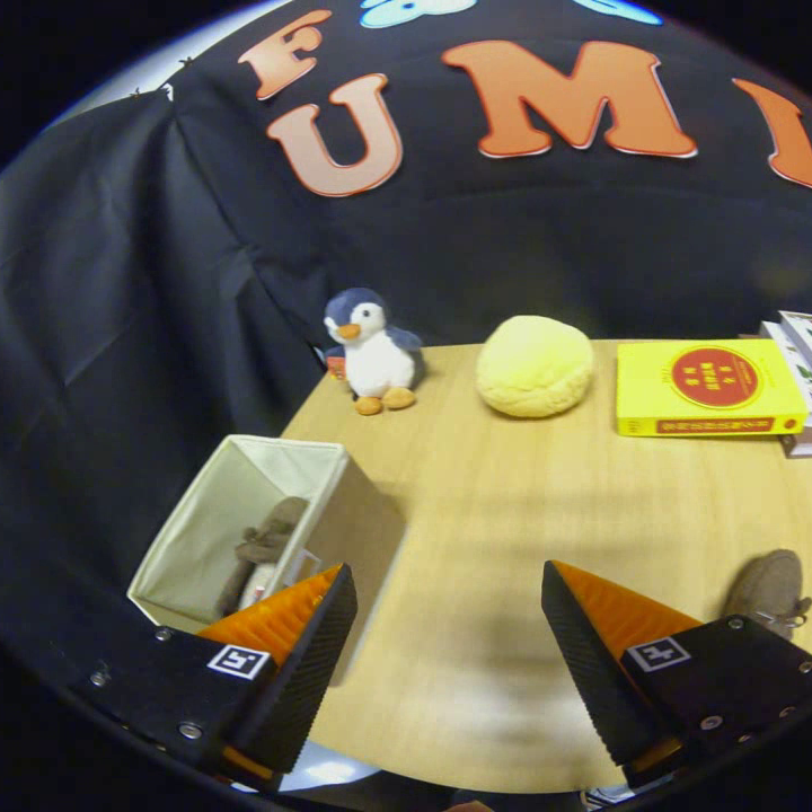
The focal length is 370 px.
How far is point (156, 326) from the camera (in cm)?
68.5
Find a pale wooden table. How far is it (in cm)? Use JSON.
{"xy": [482, 530], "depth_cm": 41.2}
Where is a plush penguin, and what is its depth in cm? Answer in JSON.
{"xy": [376, 352], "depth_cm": 58.3}
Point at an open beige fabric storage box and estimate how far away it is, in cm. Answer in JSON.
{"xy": [228, 521], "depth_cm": 39.1}
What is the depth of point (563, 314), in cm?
67.8
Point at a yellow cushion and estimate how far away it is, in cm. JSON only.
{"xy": [535, 365], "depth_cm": 45.9}
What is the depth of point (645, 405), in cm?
43.0
